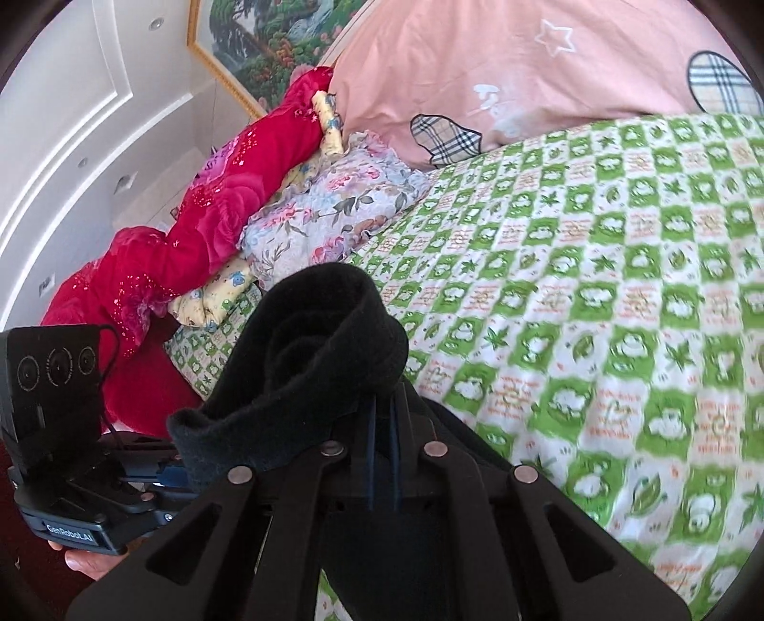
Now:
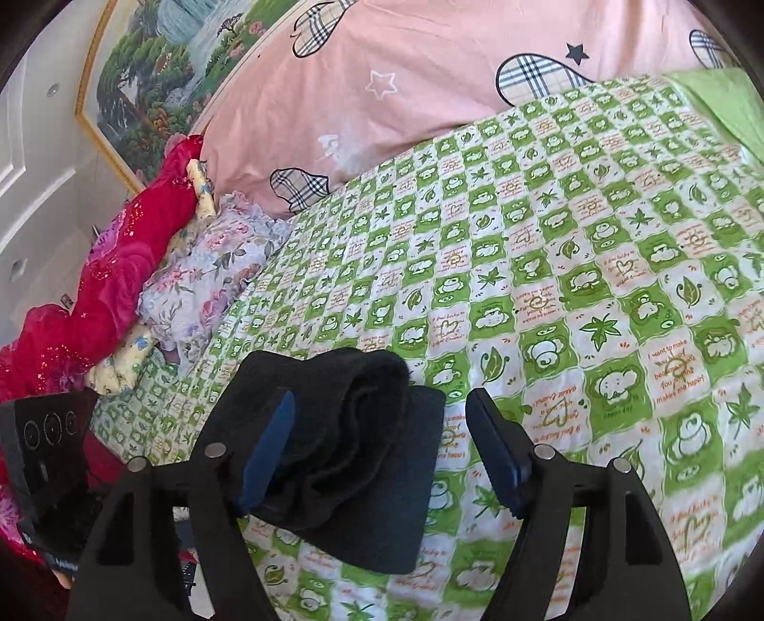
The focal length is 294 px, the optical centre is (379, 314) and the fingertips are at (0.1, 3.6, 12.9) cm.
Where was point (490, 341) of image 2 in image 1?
[658, 463]
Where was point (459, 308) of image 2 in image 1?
[635, 389]
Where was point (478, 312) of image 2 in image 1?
[656, 406]
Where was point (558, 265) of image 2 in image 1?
[751, 377]
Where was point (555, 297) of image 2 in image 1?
[737, 427]
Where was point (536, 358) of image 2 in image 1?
[692, 513]
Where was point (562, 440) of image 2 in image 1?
out of view
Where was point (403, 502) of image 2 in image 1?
out of view
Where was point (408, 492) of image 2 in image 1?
out of view
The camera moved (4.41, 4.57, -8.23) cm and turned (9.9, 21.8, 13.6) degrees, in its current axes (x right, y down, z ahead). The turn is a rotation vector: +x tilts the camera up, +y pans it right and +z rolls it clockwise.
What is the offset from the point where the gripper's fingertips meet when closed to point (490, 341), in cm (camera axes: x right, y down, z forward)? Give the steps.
Same point in image 1: (658, 463)
Lens distortion: too large to triangulate
Depth by eye ~ 21.3 cm
Right of the camera ~ 8.5 cm
Down from the camera ~ 2.1 cm
From the fingertips = (right, down, depth) - fingertips = (8.5, 2.1, 21.3) - (0.1, 3.6, 12.9) = (8.4, -1.5, 8.4) cm
Between the fingers? no
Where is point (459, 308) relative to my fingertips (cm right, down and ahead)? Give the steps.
Same point in image 1: (635, 389)
Lens distortion: large, but it mostly cancels out here
With the camera's turn undone = (635, 389) rotated by (-9.9, -21.8, -13.6) degrees = (501, 382)
Parallax in y = 382 - 308 = 74 px
Pixels from centre = 382 - 314 = 68 px
Depth = (focal length * move down - pixels from centre * move ahead) / parallax = (294 * 4.57 - 68 * (-8.23)) / 74 = (1343.58 - (-559.64)) / 74 = 1903.22 / 74 = 25.7 cm
Right of the camera ~ 7.2 cm
Down from the camera ~ -0.5 cm
From the fingertips = (right, down, depth) - fingertips = (7.2, -0.5, 25.7) - (0.1, 3.6, 12.9) = (7.1, -4.1, 12.8) cm
Between the fingers? no
